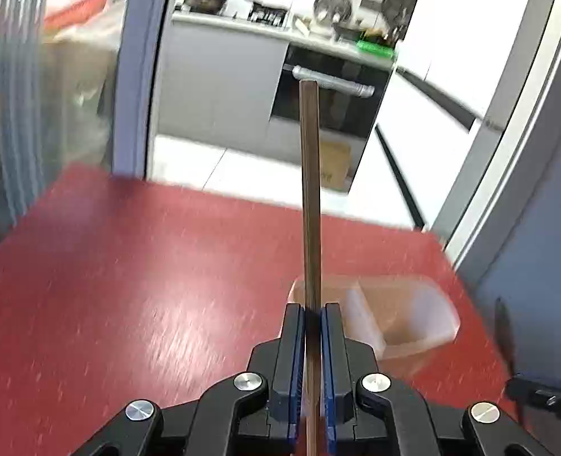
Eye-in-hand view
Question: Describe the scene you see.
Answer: A black gripper is holding a long, thin brown stick upright over a dark red surface. A beige open container stands behind the stick. In the background there is a kitchen area with an oven, a counter and a pale floor.

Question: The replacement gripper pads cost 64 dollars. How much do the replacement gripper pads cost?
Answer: 64 dollars

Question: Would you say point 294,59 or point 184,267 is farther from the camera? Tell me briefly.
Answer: My answer is point 294,59.

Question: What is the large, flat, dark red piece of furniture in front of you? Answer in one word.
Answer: Table

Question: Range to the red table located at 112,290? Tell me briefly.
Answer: Close to 0.399m.

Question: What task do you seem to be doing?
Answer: Possibly putting the stick in the container

